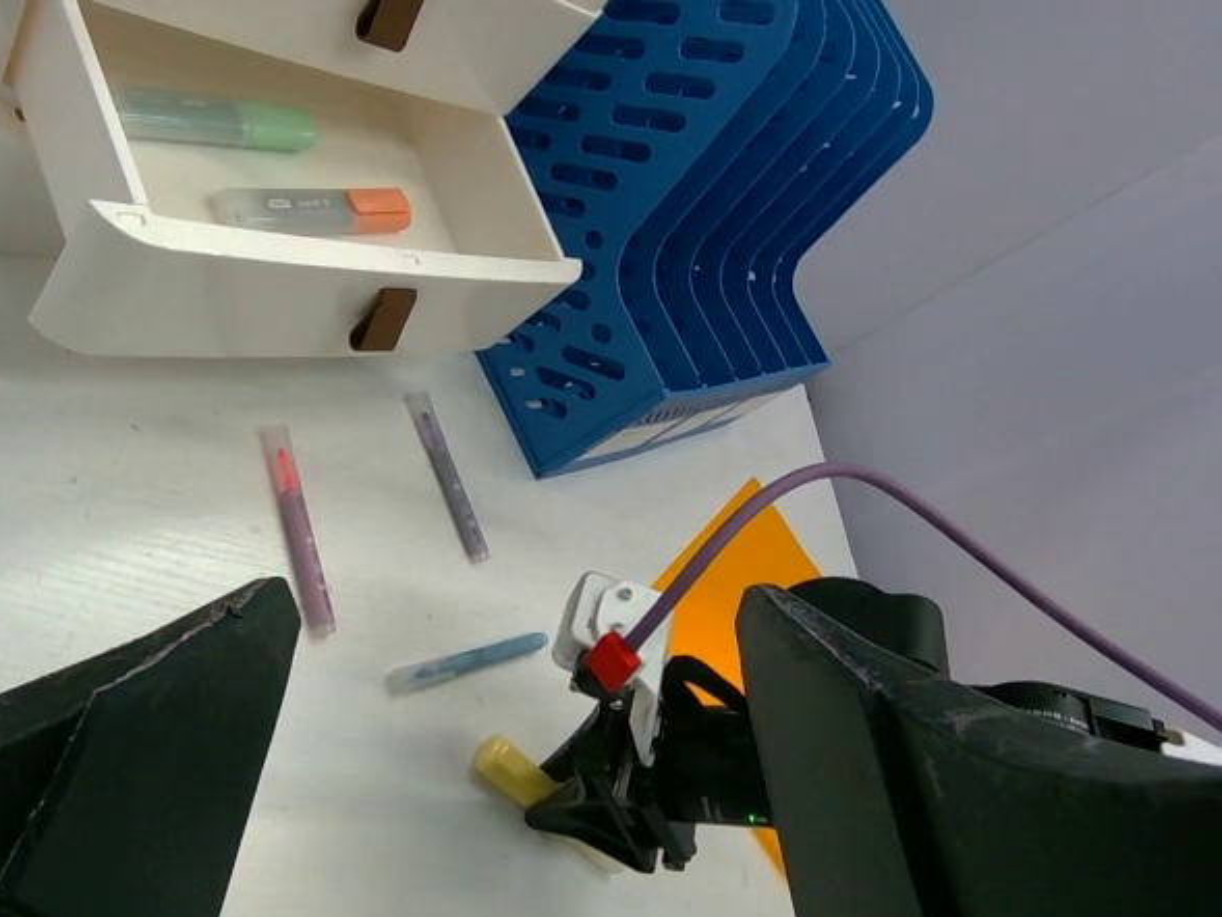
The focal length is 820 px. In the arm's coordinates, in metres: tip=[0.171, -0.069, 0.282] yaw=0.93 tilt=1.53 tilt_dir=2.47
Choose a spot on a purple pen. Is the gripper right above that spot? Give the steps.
Purple pen: at (449, 480)
Where the gripper would land: (55, 849)
Offset right in the image ~ 0.152 m
Offset up in the image ~ 0.252 m
Image right, in the arm's axes = (cos(yaw), sin(yaw)) = (cos(0.93), sin(0.93)) = (0.598, 0.802)
Image up, in the arm's axes = (-sin(yaw), cos(yaw)) = (-0.802, 0.598)
Move = offset right * image right + offset up * image up = 0.152 * (0.598, 0.802) + 0.252 * (-0.802, 0.598) = (-0.111, 0.273) m
Target = tip + move = (0.171, -0.069) + (-0.111, 0.273) = (0.060, 0.204) m
Distance to move = sqrt((-0.111)**2 + 0.273**2) = 0.295 m
Lined up (within 0.02 m)? 0.295 >= 0.02, so no
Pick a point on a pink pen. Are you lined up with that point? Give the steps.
Pink pen: at (299, 554)
Where the gripper would land: (55, 849)
Offset right in the image ~ 0.066 m
Offset up in the image ~ 0.158 m
Image right, in the arm's axes = (cos(yaw), sin(yaw)) = (cos(0.93), sin(0.93)) = (0.598, 0.802)
Image up, in the arm's axes = (-sin(yaw), cos(yaw)) = (-0.802, 0.598)
Move = offset right * image right + offset up * image up = 0.066 * (0.598, 0.802) + 0.158 * (-0.802, 0.598) = (-0.087, 0.147) m
Target = tip + move = (0.171, -0.069) + (-0.087, 0.147) = (0.084, 0.078) m
Distance to move = sqrt((-0.087)**2 + 0.147**2) = 0.171 m
Lined up (within 0.02 m)? 0.171 >= 0.02, so no
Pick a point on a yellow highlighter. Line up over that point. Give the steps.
Yellow highlighter: at (501, 770)
Where the gripper would land: (55, 849)
Offset right in the image ~ 0.205 m
Offset up in the image ~ 0.074 m
Image right, in the arm's axes = (cos(yaw), sin(yaw)) = (cos(0.93), sin(0.93)) = (0.598, 0.802)
Image up, in the arm's axes = (-sin(yaw), cos(yaw)) = (-0.802, 0.598)
Move = offset right * image right + offset up * image up = 0.205 * (0.598, 0.802) + 0.074 * (-0.802, 0.598) = (0.063, 0.209) m
Target = tip + move = (0.171, -0.069) + (0.063, 0.209) = (0.234, 0.140) m
Distance to move = sqrt(0.063**2 + 0.209**2) = 0.218 m
Lined up before moving (within 0.02 m)? 0.218 >= 0.02, so no
